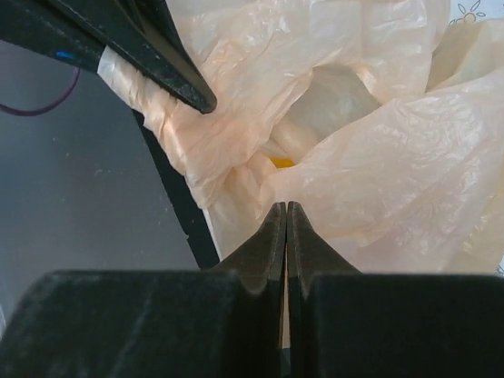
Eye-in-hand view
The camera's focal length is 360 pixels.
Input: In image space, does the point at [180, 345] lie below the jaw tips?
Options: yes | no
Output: yes
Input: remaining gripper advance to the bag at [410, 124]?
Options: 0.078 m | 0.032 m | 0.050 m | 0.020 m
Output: 0.032 m
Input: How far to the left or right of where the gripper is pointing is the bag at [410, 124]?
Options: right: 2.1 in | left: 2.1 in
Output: right: 2.1 in
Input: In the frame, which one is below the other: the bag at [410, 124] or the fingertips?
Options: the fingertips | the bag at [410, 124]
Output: the fingertips
